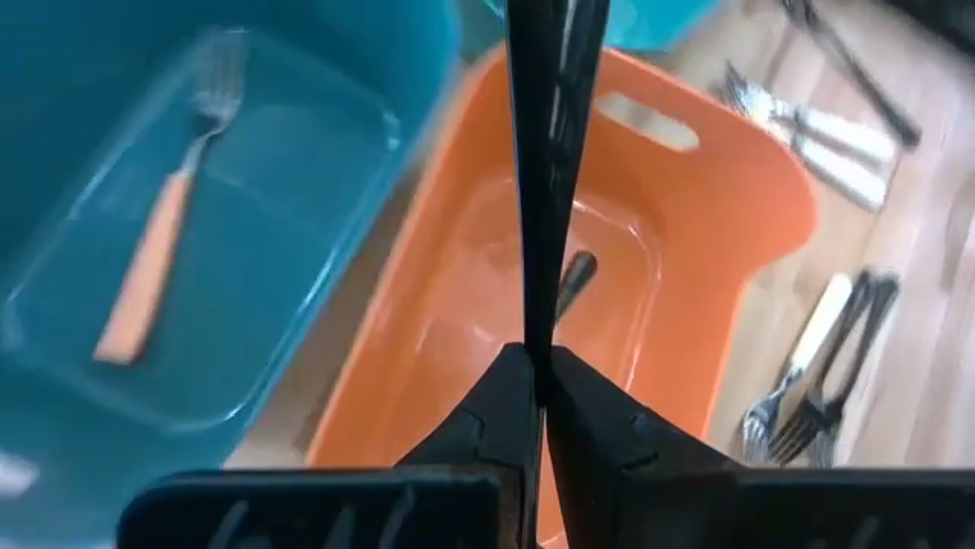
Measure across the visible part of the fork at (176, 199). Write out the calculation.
Actual size ≈ 20.8 cm
Opposite edges: (119, 364), (236, 31)
Size in the image = √((236 - 119)² + (364 - 31)²) = 353 px
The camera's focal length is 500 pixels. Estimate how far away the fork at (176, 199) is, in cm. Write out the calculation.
Depth = focal length · actual size / size in the image = 500 · 20.8 / 353 = 29.5 cm
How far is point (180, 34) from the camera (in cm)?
29.3
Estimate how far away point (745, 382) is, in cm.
35.0
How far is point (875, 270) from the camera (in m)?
0.393
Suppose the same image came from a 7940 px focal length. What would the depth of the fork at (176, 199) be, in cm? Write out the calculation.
Depth = focal length · actual size / size in the image = 7940 · 20.8 / 353 = 467.9 cm
